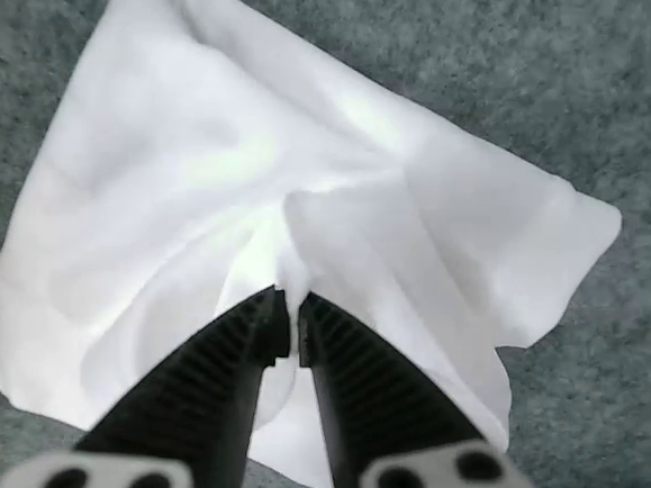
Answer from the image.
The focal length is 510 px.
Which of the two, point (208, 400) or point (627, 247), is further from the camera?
Point (627, 247)
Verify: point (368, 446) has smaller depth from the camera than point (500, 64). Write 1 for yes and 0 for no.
1
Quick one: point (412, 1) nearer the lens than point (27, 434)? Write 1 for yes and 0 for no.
1
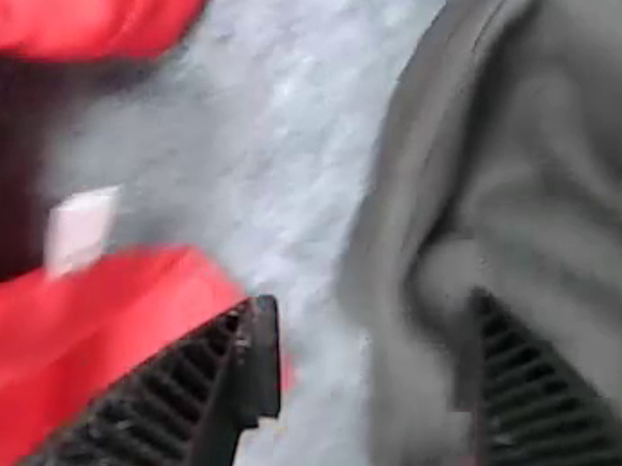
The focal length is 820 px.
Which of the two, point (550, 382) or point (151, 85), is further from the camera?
Point (151, 85)
